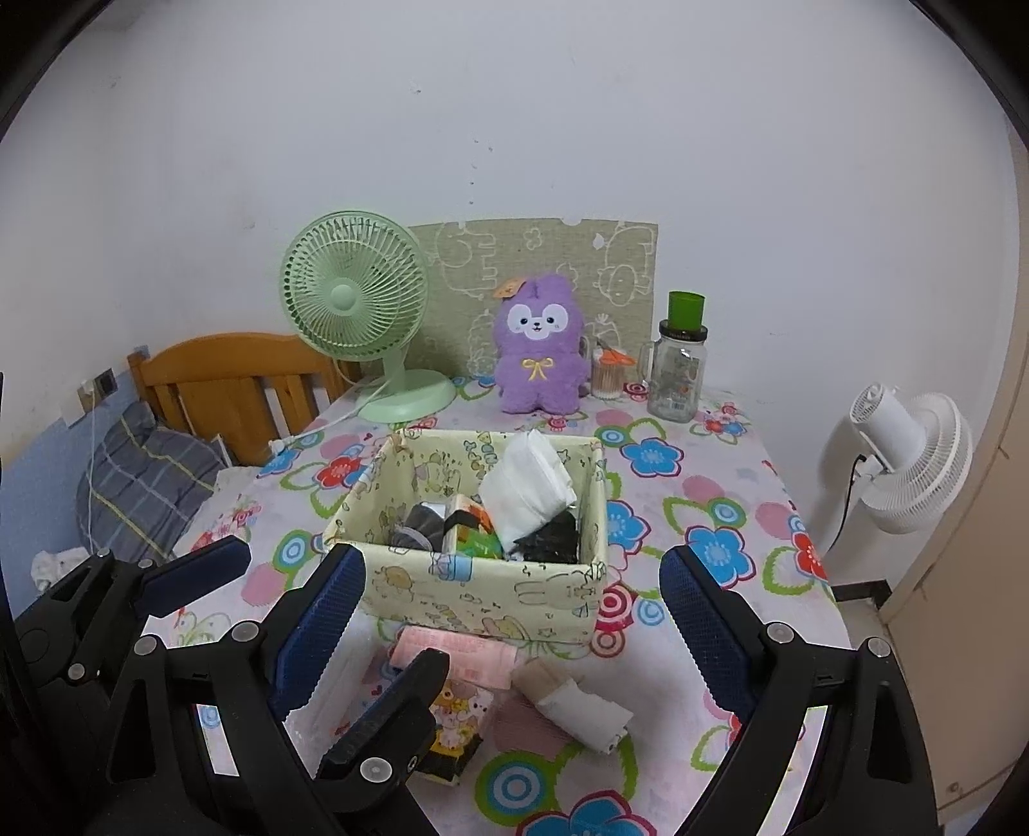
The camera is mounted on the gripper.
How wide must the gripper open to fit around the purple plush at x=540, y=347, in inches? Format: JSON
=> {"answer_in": 5.0}
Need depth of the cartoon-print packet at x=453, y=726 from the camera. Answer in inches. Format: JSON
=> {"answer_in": 8.1}
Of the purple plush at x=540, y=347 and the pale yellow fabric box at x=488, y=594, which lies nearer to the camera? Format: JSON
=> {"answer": "pale yellow fabric box"}
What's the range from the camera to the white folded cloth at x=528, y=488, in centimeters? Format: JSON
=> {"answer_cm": 31.8}
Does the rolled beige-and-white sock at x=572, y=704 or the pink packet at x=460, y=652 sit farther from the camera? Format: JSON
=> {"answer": "pink packet"}
